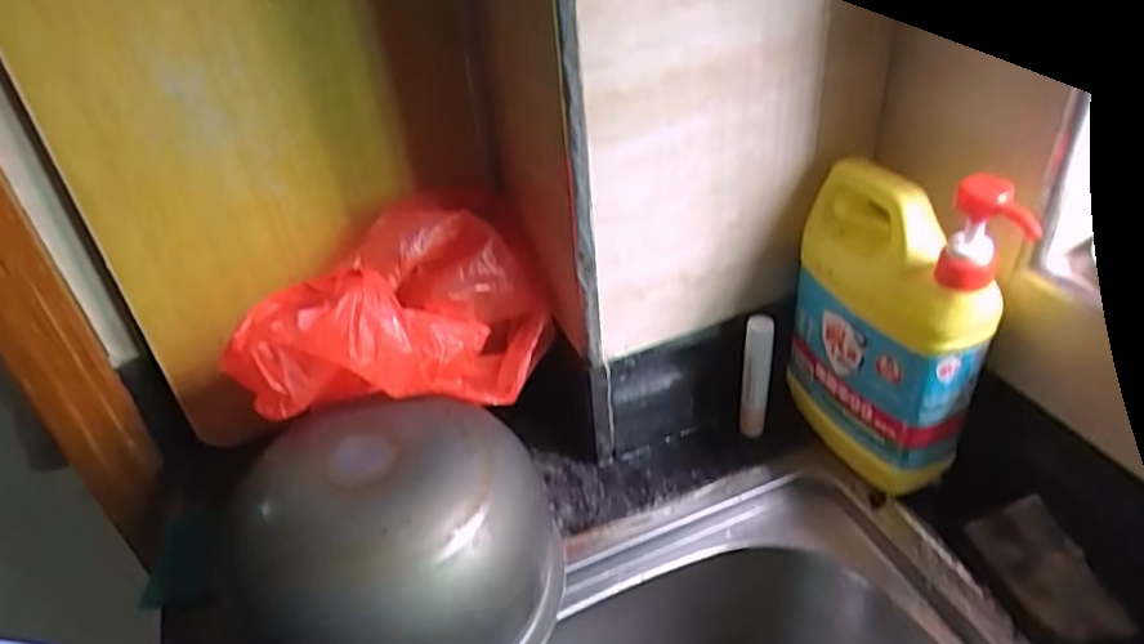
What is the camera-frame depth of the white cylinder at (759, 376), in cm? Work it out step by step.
Opposite edges: (761, 314), (750, 438)
True size across the view: about 10.3 cm
Apparent size = sqrt((761 - 750)^2 + (438 - 314)^2) = 124 px
Focal length: about 760 px
Distance from the camera = focal length * true size / apparent size = 760 * 10.3 / 124 = 63.1 cm
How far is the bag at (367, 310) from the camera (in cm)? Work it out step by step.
Opposite edges: (231, 338), (552, 338)
True size across the view: about 23.5 cm
Apparent size = 552 - 231 = 321 px
Distance from the camera = focal length * true size / apparent size = 760 * 23.5 / 321 = 55.6 cm
